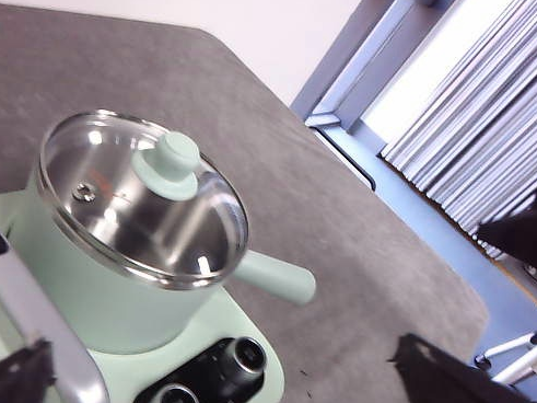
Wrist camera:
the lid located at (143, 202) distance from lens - 0.328 m.
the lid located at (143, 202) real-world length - 0.149 m.
